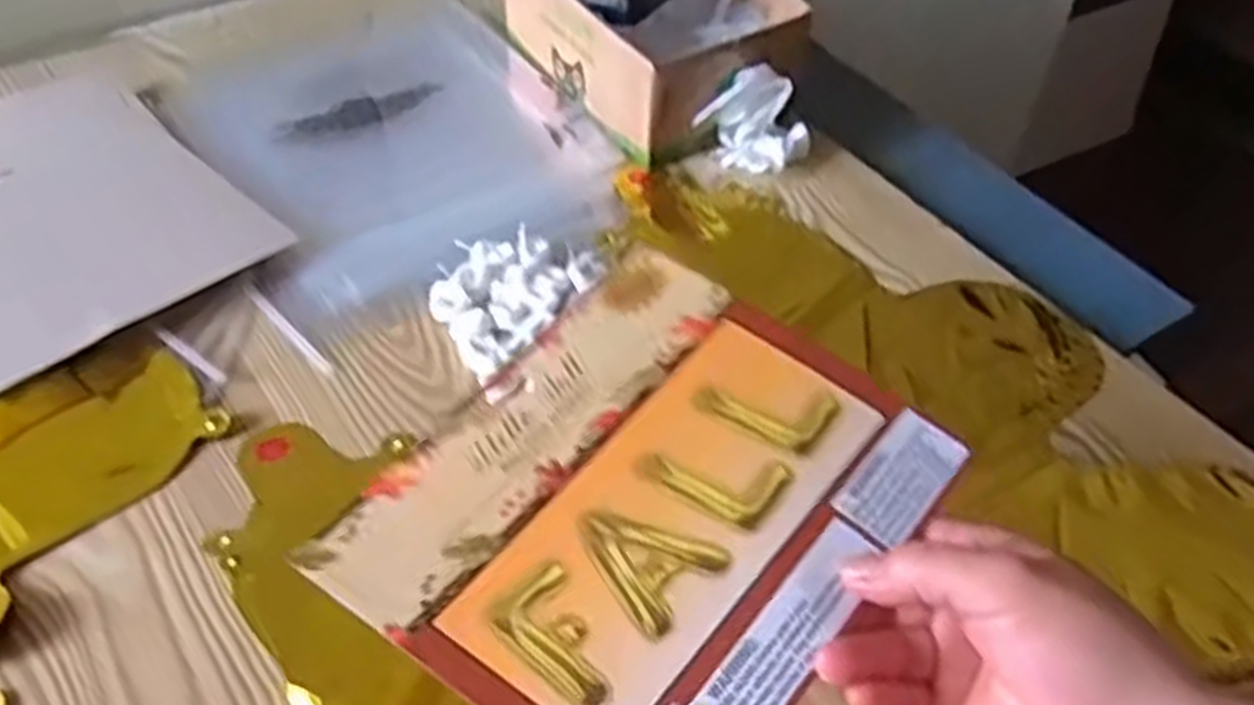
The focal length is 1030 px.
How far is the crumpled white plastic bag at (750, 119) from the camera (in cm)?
63.4
